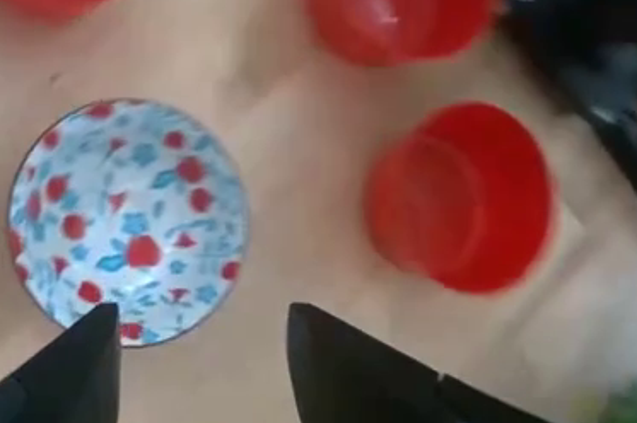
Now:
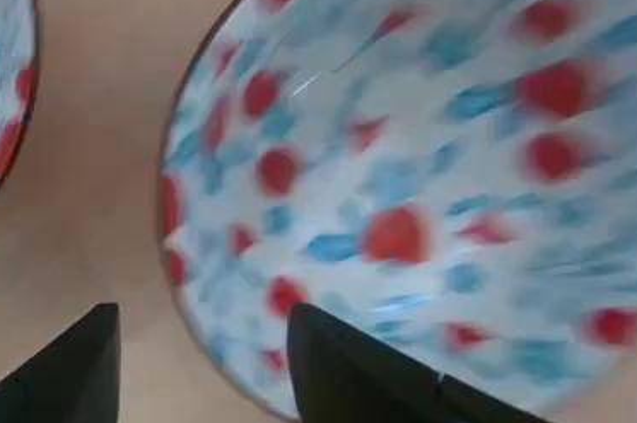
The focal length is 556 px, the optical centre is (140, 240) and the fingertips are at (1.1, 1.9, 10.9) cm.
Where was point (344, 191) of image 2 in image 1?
[112, 232]
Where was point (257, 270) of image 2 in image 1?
[71, 279]
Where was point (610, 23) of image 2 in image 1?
[196, 139]
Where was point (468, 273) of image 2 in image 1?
[179, 264]
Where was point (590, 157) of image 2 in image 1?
[211, 198]
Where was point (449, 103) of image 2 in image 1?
[153, 180]
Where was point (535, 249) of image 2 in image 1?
[202, 245]
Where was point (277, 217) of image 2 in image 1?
[78, 251]
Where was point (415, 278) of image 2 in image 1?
[156, 271]
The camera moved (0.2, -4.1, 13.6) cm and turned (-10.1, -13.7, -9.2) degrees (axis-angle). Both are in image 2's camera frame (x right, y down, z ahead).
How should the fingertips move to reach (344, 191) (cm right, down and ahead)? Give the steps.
In image 1: (112, 232)
Lens distortion: small
Without the rotation = (112, 232) rotated by (10.1, 13.7, 9.2) degrees = (257, 138)
Disparity in x = 257 - 344 = -87 px
Pixels from centre = 257 - 140 = 117 px
Depth = (focal length * move right - pixels from centre * move ahead) / disparity = (556 * 0.2 - 117 * 13.6) / (-87) = (111.2 - 1591.2) / (-87) = -1480 / (-87) = 17.0 cm
Right of the camera = (x - centre x) * depth / focal length = (344 - 140) * 17.0 / 556 = 6.2 cm
Down from the camera = (y - centre y) * depth / focal length = (191 - 240) * 17.0 / 556 = -1.5 cm
Offset = (right, down, depth) - fingertips = (6.2, -1.5, 17.0) - (1.1, 1.9, 10.9) = (5.1, -3.4, 6.1) cm
Between the fingers? no
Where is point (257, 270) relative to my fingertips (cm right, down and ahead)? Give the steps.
In image 1: (71, 279)
Lens distortion: small
Without the rotation = (71, 279) rotated by (10.1, 13.7, 9.2) degrees = (207, 180)
Disparity in y = 180 - 270 = -90 px
Pixels from centre = 180 - 240 = -60 px
Depth = (focal length * move down - pixels from centre * move ahead) / disparity = (556 * (-4.1) - (-60) * 13.6) / (-90) = (-2279.6 - (-816)) / (-90) = -1463.6 / (-90) = 16.3 cm
Right of the camera = (x - centre x) * depth / focal length = (257 - 140) * 16.3 / 556 = 3.4 cm
Down from the camera = (y - centre y) * depth / focal length = (270 - 240) * 16.3 / 556 = 0.9 cm
Offset = (right, down, depth) - fingertips = (3.4, 0.9, 16.3) - (1.1, 1.9, 10.9) = (2.3, -1.0, 5.4) cm
Between the fingers? no
